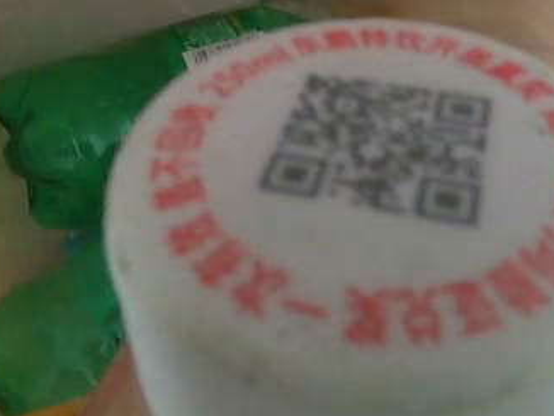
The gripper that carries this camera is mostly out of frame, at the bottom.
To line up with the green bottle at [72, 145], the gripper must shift left.
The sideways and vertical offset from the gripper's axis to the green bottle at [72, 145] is 0.101 m left and 0.023 m down.
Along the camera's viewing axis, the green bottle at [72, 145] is 0.234 m out.
